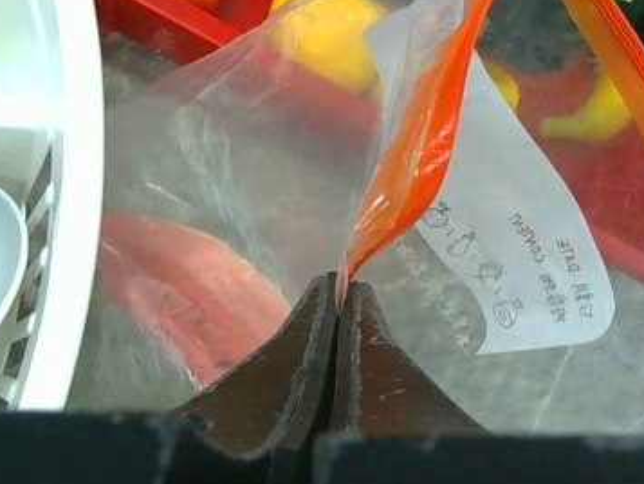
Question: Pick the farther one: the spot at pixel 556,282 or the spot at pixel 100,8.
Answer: the spot at pixel 100,8

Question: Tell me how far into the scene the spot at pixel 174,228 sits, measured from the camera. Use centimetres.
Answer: around 33.6 cm

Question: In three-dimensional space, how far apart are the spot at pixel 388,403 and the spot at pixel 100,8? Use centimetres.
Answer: around 33.1 cm

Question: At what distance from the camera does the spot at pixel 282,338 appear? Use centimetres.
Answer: around 10.8 cm

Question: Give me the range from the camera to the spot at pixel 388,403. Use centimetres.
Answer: around 8.4 cm

